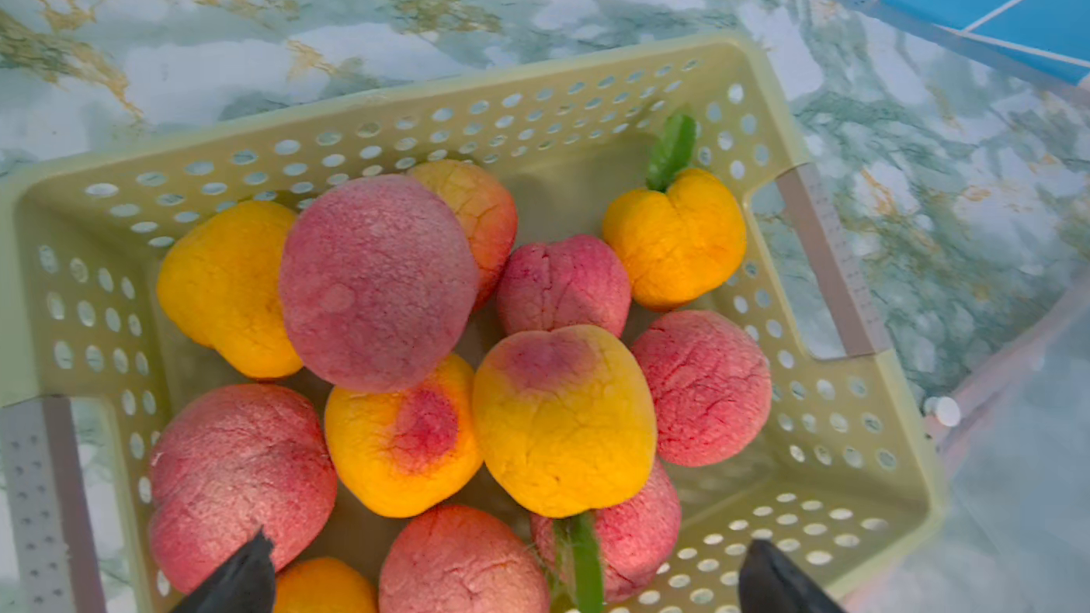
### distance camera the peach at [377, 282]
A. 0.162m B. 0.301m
A

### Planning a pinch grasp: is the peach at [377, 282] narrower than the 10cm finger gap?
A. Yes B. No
A

